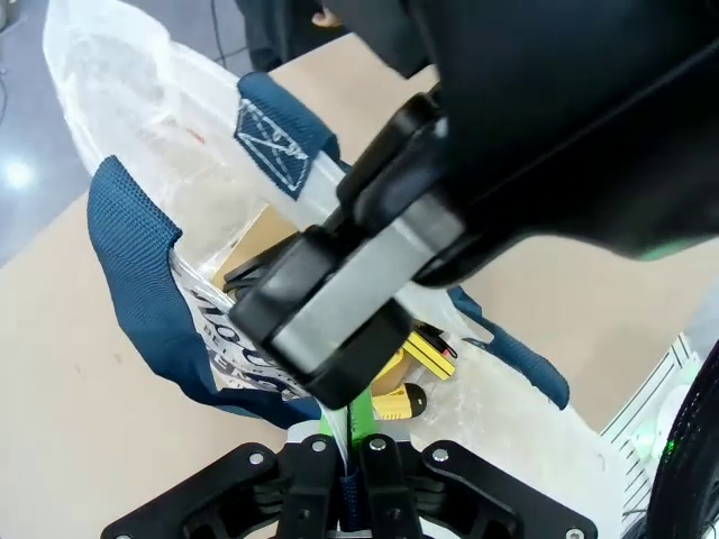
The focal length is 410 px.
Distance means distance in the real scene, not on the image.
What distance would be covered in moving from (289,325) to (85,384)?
42.4 cm

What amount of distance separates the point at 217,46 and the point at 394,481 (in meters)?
1.664

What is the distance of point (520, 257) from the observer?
17.53 inches

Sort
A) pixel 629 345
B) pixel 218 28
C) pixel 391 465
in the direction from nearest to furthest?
pixel 391 465
pixel 629 345
pixel 218 28

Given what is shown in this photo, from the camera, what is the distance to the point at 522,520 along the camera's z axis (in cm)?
7.2

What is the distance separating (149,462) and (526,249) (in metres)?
0.486

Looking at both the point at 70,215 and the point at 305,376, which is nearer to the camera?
the point at 305,376

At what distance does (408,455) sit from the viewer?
10.1 cm

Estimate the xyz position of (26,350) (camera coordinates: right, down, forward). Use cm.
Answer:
(-38.1, 8.5, 36.6)

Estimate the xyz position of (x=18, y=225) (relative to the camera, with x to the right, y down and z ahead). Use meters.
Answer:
(-1.199, -0.192, 1.117)

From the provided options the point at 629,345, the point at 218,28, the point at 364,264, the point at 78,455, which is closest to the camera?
the point at 364,264

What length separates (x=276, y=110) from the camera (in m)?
0.127

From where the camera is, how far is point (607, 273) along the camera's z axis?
0.463m

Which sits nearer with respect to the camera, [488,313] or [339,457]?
[339,457]

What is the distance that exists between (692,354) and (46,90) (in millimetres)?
2136

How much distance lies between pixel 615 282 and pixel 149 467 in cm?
60.7

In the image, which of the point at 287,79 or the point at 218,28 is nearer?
the point at 287,79

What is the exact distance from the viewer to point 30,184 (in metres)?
1.138

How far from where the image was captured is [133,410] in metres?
0.377

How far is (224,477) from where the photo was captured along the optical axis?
0.285 ft

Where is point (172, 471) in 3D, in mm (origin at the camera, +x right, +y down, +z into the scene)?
(-189, 205, 372)

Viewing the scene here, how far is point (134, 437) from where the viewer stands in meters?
0.372

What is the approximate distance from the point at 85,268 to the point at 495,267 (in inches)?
18.26
